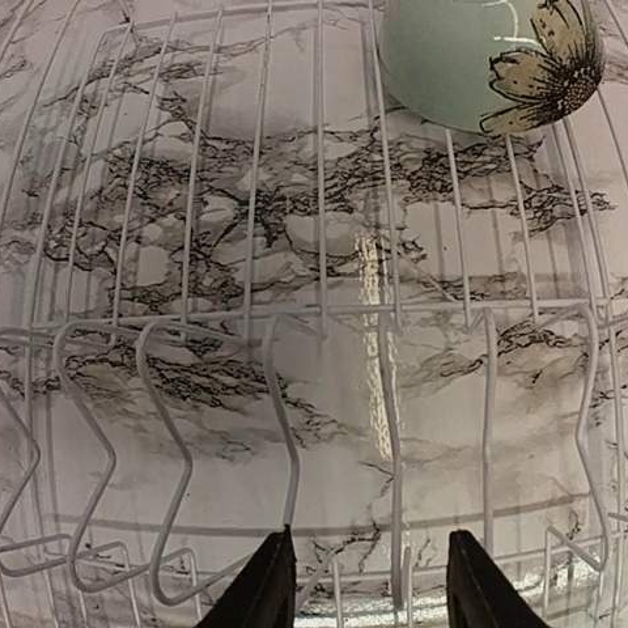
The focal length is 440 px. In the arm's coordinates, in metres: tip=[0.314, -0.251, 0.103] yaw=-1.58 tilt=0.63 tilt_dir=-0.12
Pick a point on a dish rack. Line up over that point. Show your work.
Dish rack: at (58, 334)
Spot straight below the gripper: (354, 483)
Offset right in the picture ≈ -0.154 m
Offset up in the picture ≈ 0.068 m
Picture right, in the arm's axes = (cos(yaw), sin(yaw)) = (cos(-1.58), sin(-1.58)) = (-0.009, -1.000)
Picture up, in the arm's axes = (-sin(yaw), cos(yaw)) = (1.000, -0.009)
Move = offset right × picture right + offset up × picture up = -0.154 × (-0.009, -1.000) + 0.068 × (1.000, -0.009) = (0.069, 0.153) m
Goal = tip + move = (0.314, -0.251) + (0.069, 0.153) = (0.383, -0.098) m
Distance to move = √(0.069² + 0.153²) = 0.168 m
Lined up before moving (within 0.02 m)? 0.168 ≥ 0.02, so no
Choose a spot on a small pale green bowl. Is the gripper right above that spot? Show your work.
Small pale green bowl: at (493, 68)
Spot straight below the gripper: (354, 483)
Offset right in the picture ≈ 0.056 m
Offset up in the picture ≈ 0.166 m
Picture right, in the arm's axes = (cos(yaw), sin(yaw)) = (cos(-1.58), sin(-1.58)) = (-0.009, -1.000)
Picture up, in the arm's axes = (-sin(yaw), cos(yaw)) = (1.000, -0.009)
Move = offset right × picture right + offset up × picture up = 0.056 × (-0.009, -1.000) + 0.166 × (1.000, -0.009) = (0.165, -0.057) m
Goal = tip + move = (0.314, -0.251) + (0.165, -0.057) = (0.479, -0.308) m
Distance to move = √(0.165² + (-0.057)²) = 0.175 m
Lined up (within 0.02 m)? 0.175 ≥ 0.02, so no
